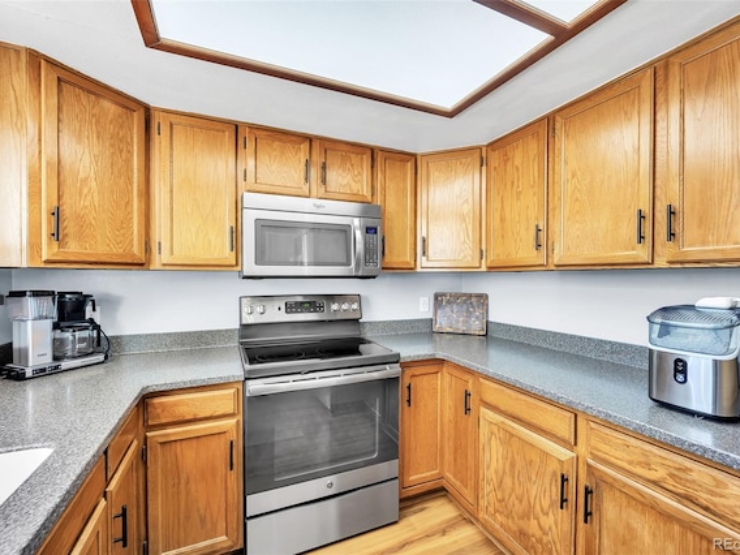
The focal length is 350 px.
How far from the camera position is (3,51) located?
1.31 metres

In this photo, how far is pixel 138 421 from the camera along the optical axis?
146 centimetres

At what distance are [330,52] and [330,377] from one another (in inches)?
55.5

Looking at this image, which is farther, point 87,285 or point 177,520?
point 87,285

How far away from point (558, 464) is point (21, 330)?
7.42ft

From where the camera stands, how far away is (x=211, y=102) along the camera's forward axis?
1.72 metres

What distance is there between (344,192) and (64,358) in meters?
1.62

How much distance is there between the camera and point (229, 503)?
164 centimetres

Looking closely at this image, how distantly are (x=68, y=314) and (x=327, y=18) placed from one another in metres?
1.74

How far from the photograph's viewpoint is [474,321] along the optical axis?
2.59 meters

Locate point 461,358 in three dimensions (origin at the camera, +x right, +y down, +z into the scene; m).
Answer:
(0.50, 0.44, 1.88)

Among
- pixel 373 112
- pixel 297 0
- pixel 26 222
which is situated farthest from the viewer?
pixel 373 112

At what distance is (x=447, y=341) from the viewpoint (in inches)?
91.6

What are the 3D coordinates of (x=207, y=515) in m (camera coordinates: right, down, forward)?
(-0.72, 1.07, 1.61)

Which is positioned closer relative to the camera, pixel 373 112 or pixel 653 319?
pixel 653 319

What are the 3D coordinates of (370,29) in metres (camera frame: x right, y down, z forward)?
(0.00, -0.87, 1.24)

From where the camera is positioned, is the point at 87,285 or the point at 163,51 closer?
the point at 163,51

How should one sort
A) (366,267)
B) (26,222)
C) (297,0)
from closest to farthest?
(297,0) < (26,222) < (366,267)

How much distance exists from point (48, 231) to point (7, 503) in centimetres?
110

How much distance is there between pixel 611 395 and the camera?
1.30 metres

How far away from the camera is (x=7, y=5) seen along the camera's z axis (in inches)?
44.0

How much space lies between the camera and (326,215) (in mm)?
2062

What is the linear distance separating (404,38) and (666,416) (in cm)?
156
